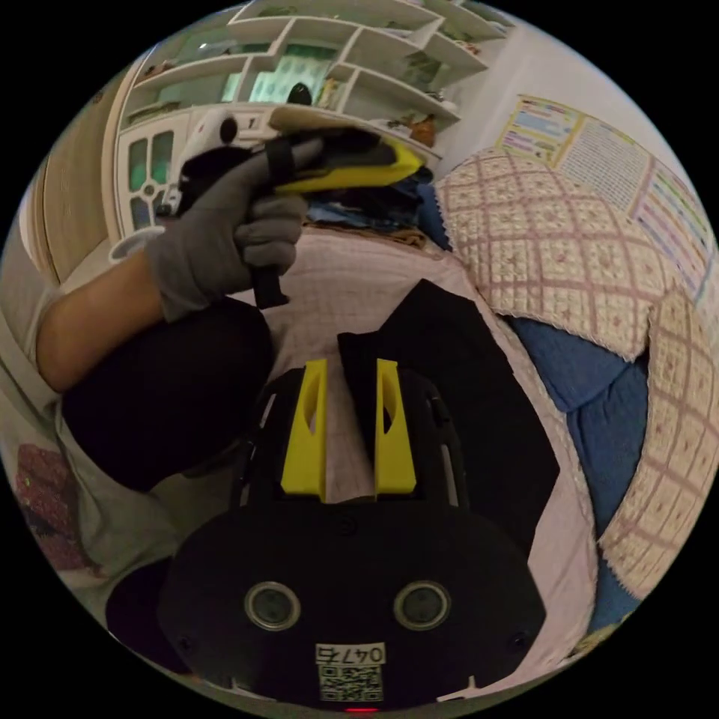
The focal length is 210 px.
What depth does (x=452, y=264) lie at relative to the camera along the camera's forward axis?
69.5cm

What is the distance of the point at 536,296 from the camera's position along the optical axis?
49.5 centimetres

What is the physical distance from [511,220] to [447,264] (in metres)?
0.317

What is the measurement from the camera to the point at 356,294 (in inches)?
16.66

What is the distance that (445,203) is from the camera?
0.742 metres

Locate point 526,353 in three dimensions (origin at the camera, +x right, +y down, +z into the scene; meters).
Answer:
(0.534, -0.029, 0.562)

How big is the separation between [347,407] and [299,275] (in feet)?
0.968

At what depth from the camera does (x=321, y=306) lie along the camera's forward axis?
375 mm

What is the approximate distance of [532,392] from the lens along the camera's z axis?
0.451m

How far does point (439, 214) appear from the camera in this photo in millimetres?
758

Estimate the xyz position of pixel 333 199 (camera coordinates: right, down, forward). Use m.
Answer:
(-0.098, -0.544, 0.574)

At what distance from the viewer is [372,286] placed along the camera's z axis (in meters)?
0.456

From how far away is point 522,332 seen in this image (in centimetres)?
56.8

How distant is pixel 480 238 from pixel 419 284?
16.01 inches

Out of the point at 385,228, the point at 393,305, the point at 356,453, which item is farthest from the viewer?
the point at 385,228

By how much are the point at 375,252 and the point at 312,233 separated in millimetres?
192

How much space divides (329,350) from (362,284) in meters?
0.199

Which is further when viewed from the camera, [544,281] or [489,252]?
[489,252]

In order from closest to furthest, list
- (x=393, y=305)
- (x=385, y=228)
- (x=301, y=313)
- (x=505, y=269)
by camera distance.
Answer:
(x=301, y=313), (x=393, y=305), (x=505, y=269), (x=385, y=228)

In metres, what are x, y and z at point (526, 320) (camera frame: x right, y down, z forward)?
(0.521, -0.133, 0.541)

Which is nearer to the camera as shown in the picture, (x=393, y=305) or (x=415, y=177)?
(x=393, y=305)

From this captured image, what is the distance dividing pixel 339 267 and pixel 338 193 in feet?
1.114

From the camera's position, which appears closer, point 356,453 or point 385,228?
point 356,453
